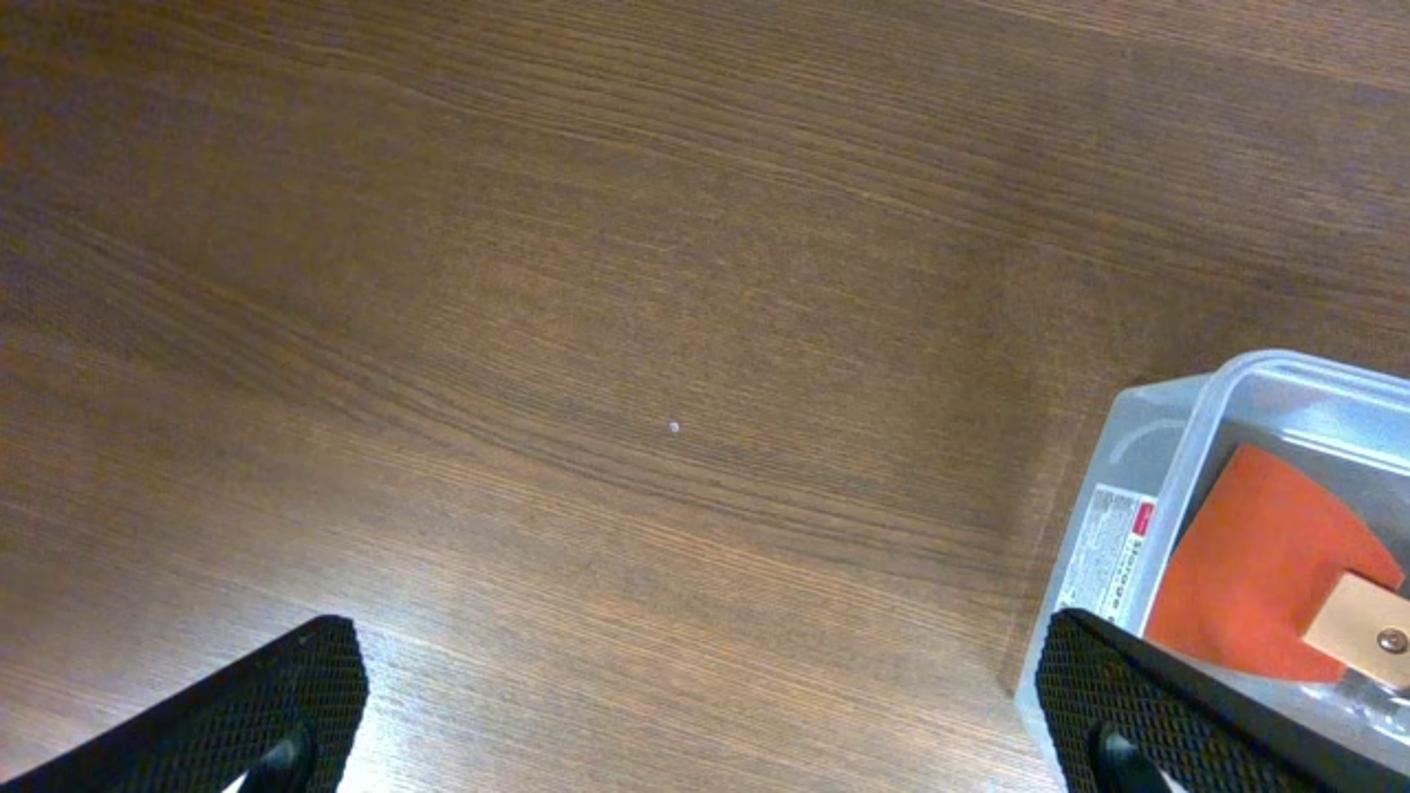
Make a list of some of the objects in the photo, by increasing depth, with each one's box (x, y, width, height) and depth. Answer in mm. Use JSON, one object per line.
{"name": "clear plastic bin", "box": [1016, 350, 394, 423], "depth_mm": 254}
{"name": "orange spatula", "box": [1146, 445, 264, 238], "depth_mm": 305}

